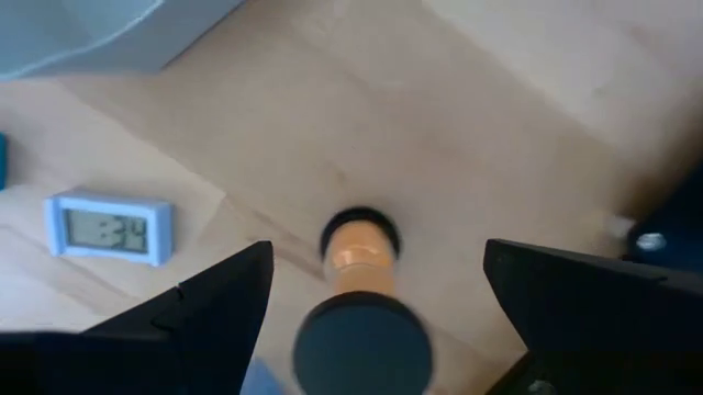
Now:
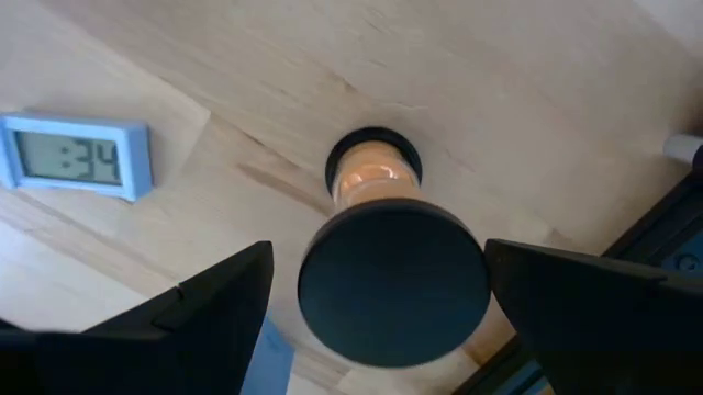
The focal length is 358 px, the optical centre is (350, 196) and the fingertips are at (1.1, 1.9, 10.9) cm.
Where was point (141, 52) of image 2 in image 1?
[171, 145]
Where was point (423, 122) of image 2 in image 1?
[403, 203]
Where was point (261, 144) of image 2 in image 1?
[268, 219]
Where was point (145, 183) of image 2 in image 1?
[167, 251]
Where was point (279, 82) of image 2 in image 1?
[284, 171]
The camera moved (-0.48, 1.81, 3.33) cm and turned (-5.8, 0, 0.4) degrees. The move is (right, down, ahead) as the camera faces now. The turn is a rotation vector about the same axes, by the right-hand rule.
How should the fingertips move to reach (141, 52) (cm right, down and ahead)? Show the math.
In image 1: (171, 145)
Lens distortion: small
Without the rotation = (171, 145) rotated by (5.8, 0, -0.4) degrees = (167, 109)
Parallax in y = 109 - 52 = 57 px
Pixels from centre = 109 - 196 = -87 px
Depth = (focal length * move down - pixels from centre * move ahead) / parallax = (358 * 1.81 - (-87) * 3.33) / 57 = (647.98 - (-289.71)) / 57 = 937.69 / 57 = 16.5 cm
Right of the camera: about -9.8 cm
Down from the camera: about -6.8 cm
From the fingertips = (right, down, depth) - fingertips = (-9.8, -6.8, 16.5) - (1.1, 1.9, 10.9) = (-10.9, -8.7, 5.6) cm
If I closed now, would that point be between the fingertips? no
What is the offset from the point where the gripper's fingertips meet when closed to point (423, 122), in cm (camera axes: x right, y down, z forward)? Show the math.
In image 1: (403, 203)
Lens distortion: small
Without the rotation = (403, 203) rotated by (5.8, 0, -0.4) degrees = (403, 166)
Parallax in y = 166 - 122 = 44 px
Pixels from centre = 166 - 196 = -30 px
Depth = (focal length * move down - pixels from centre * move ahead) / parallax = (358 * 1.81 - (-30) * 3.33) / 44 = (647.98 - (-99.9)) / 44 = 747.88 / 44 = 17.0 cm
Right of the camera = (x - centre x) * depth / focal length = (423 - 350) * 17.0 / 358 = 3.5 cm
Down from the camera = (y - centre y) * depth / focal length = (122 - 196) * 17.0 / 358 = -3.5 cm
From the fingertips = (right, down, depth) - fingertips = (3.5, -3.5, 17.0) - (1.1, 1.9, 10.9) = (2.4, -5.4, 6.1) cm
If I closed now, would that point be between the fingertips? no
